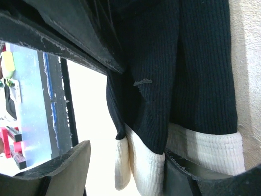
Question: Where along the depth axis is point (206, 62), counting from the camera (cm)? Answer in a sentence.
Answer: From the viewpoint of this photo, point (206, 62) is 10.4 centimeters away.

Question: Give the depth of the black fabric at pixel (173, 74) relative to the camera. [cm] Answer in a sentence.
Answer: The distance between the lens and the black fabric at pixel (173, 74) is 10.7 centimeters.

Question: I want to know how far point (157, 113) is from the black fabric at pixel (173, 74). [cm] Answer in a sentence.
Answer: From point (157, 113) to the black fabric at pixel (173, 74) it is 2.5 centimeters.

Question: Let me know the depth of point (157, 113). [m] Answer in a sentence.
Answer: From where the picture was taken, point (157, 113) is about 0.106 meters away.

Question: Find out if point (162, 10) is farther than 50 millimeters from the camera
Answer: yes

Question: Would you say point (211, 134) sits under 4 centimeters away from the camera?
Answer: no

